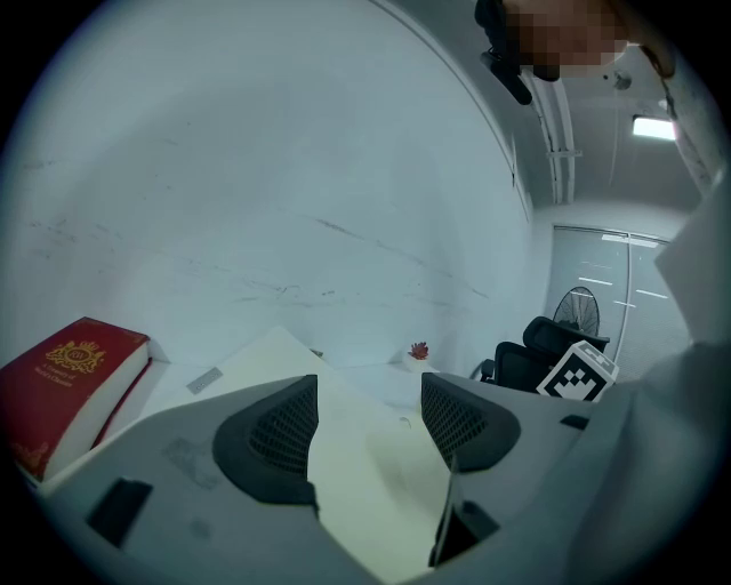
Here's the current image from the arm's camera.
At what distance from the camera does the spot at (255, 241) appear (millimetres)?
Maybe 248 mm.
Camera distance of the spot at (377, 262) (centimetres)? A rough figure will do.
I'd say 39 cm.
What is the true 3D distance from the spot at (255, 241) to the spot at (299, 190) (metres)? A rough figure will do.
Somewhere around 0.12 m.
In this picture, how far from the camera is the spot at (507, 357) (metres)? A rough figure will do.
Around 0.56 m.
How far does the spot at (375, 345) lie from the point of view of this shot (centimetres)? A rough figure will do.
43 cm, roughly.
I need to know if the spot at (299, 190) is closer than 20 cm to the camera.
No.
